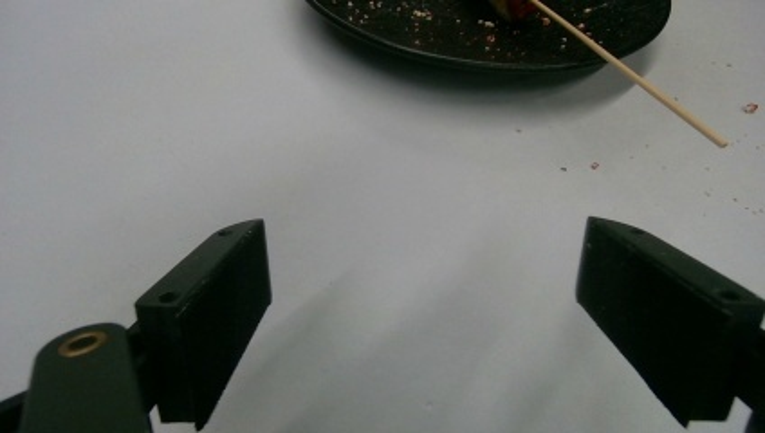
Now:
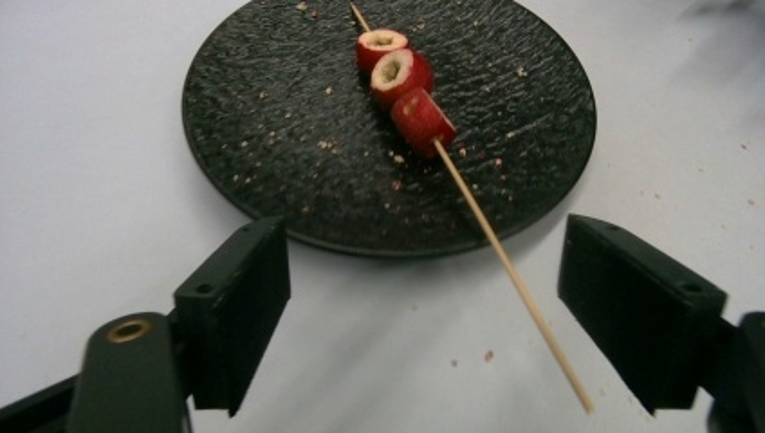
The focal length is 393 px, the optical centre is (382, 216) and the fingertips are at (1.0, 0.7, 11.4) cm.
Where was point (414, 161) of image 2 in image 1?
[502, 27]
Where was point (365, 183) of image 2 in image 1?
[460, 37]
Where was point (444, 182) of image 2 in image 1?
[533, 40]
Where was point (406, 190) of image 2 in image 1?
[501, 43]
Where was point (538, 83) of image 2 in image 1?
out of view
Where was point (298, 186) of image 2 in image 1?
[403, 33]
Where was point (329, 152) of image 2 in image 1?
[424, 19]
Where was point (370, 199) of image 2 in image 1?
[469, 45]
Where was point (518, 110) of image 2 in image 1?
out of view
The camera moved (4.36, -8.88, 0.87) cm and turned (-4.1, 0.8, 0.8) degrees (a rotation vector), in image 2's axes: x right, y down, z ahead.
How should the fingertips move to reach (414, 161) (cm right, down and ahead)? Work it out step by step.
In image 1: (502, 27)
Lens distortion: small
With the camera's turn undone = (502, 27) rotated by (4.1, -0.8, -0.8) degrees = (498, -10)
Shift in y = -10 - 161 = -171 px
Pixels from centre = -10 - 216 = -226 px
Depth = (focal length * move down - pixels from centre * move ahead) / shift = (393 * (-8.88) - (-226) * 0.87) / (-171) = (-3489.84 - (-196.62)) / (-171) = -3293.22 / (-171) = 19.3 cm
Right of the camera = (x - centre x) * depth / focal length = (414 - 382) * 19.3 / 393 = 1.6 cm
Down from the camera = (y - centre y) * depth / focal length = (161 - 216) * 19.3 / 393 = -2.7 cm
Offset = (right, down, depth) - fingertips = (1.6, -2.7, 19.3) - (1.0, 0.7, 11.4) = (0.6, -3.4, 7.9) cm
Between the fingers? no
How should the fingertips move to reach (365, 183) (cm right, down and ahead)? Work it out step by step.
In image 1: (460, 37)
Lens distortion: small
With the camera's turn undone = (460, 37) rotated by (4.1, -0.8, -0.8) degrees = (454, 1)
Shift in y = 1 - 183 = -182 px
Pixels from centre = 1 - 216 = -215 px
Depth = (focal length * move down - pixels from centre * move ahead) / shift = (393 * (-8.88) - (-215) * 0.87) / (-182) = (-3489.84 - (-187.05)) / (-182) = -3302.79 / (-182) = 18.1 cm
Right of the camera = (x - centre x) * depth / focal length = (365 - 382) * 18.1 / 393 = -0.8 cm
Down from the camera = (y - centre y) * depth / focal length = (183 - 216) * 18.1 / 393 = -1.5 cm
Offset = (right, down, depth) - fingertips = (-0.8, -1.5, 18.1) - (1.0, 0.7, 11.4) = (-1.8, -2.2, 6.7) cm
Between the fingers? no
